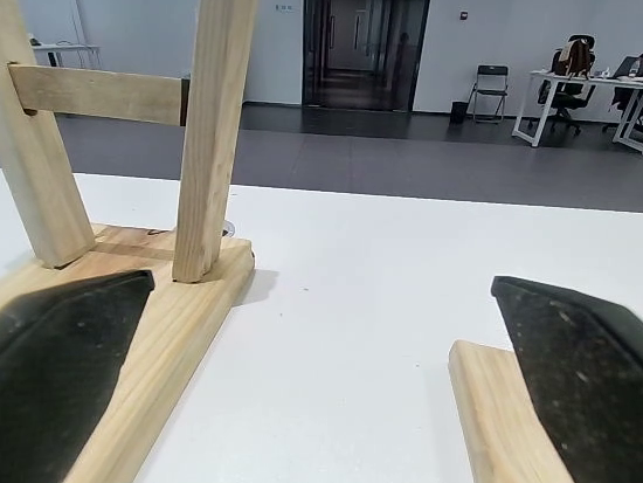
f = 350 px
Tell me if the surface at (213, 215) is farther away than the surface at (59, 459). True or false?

true

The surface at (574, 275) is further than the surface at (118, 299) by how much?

~23 cm

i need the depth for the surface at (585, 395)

~6 cm

